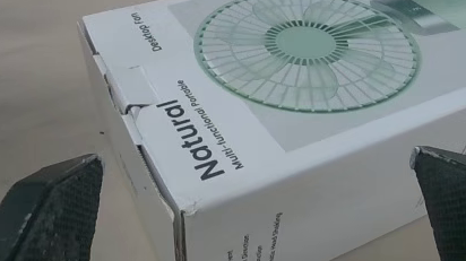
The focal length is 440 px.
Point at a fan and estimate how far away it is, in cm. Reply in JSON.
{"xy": [291, 50], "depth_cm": 22.2}
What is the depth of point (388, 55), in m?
0.216
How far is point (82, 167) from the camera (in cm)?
8.8
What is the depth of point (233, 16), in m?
0.246
